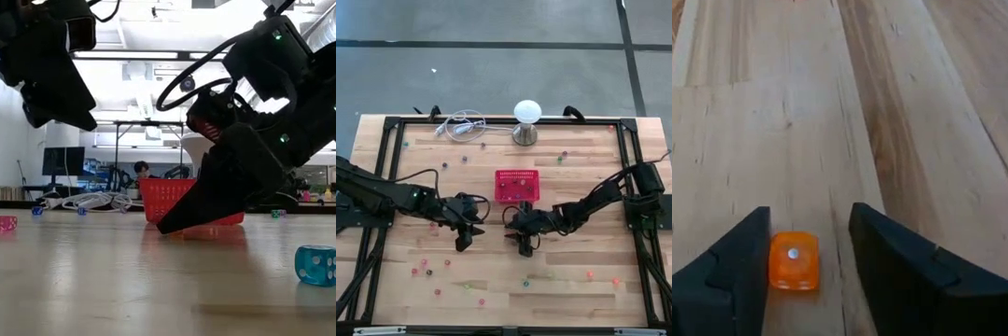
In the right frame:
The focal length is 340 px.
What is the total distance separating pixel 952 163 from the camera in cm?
12.9

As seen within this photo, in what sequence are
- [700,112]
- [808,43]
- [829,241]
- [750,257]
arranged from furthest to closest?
[808,43] > [700,112] > [829,241] > [750,257]

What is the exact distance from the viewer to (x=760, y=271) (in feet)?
0.27

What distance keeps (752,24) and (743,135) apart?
0.07 metres

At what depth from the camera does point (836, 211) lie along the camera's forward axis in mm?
118

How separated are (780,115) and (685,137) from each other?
42mm

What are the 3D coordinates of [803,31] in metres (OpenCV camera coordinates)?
(-0.019, -0.070, 0.170)

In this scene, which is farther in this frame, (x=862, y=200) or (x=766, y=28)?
(x=766, y=28)

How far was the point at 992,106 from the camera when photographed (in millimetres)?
150

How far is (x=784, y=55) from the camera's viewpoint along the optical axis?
16.1 centimetres

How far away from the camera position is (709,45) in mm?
165

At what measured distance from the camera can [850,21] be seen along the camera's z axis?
0.17m

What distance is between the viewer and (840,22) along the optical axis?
174 millimetres

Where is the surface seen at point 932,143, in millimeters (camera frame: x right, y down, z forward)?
(34, -9, 134)

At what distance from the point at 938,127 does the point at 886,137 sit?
0.02 meters

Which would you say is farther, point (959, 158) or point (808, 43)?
point (808, 43)

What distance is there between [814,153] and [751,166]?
0.083 ft

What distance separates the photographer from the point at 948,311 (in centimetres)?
5.9

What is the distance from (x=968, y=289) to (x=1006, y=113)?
107 mm

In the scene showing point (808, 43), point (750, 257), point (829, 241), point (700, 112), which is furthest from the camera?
point (808, 43)

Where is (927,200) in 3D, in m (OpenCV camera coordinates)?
(0.029, 0.011, 0.119)

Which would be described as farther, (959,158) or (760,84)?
(760,84)
